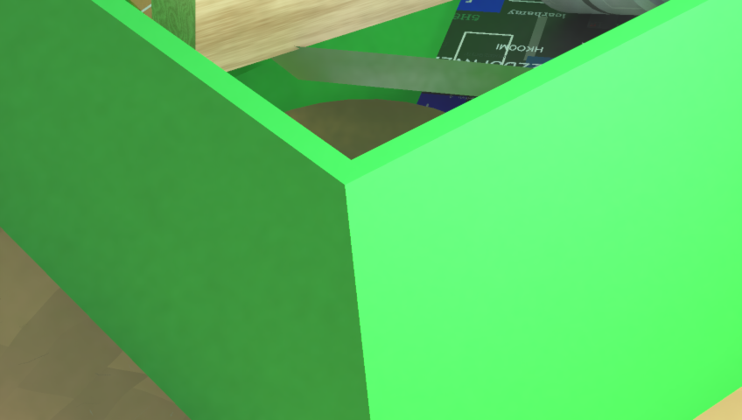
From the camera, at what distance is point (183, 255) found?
64.1 cm

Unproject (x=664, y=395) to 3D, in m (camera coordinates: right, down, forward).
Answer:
(0.128, 0.081, 0.677)

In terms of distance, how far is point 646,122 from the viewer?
0.578 metres

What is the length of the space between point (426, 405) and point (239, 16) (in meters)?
0.223

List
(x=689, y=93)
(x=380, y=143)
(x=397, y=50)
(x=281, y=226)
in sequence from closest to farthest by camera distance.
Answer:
(x=281, y=226) < (x=689, y=93) < (x=380, y=143) < (x=397, y=50)

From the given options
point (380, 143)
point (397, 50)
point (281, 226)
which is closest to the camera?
point (281, 226)

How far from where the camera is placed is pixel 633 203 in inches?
23.49

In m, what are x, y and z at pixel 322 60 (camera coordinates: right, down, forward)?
(-0.024, -0.073, 0.760)

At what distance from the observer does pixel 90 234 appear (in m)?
0.732

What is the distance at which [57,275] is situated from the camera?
0.809 m

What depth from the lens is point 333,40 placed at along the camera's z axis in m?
0.989

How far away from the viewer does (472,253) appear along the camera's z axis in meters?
0.549

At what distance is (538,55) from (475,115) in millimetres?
419

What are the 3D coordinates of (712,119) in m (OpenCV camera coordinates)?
(0.133, -0.035, 0.604)

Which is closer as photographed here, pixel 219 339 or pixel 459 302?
pixel 459 302

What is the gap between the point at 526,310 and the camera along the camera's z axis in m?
0.585

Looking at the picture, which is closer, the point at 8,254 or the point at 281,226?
the point at 281,226

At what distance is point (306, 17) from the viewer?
0.729 meters

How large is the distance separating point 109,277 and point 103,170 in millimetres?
78

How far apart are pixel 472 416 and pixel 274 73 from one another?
0.415 meters

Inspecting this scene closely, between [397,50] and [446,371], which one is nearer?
[446,371]

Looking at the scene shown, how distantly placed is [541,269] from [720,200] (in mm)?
100

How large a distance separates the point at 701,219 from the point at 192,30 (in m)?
0.241
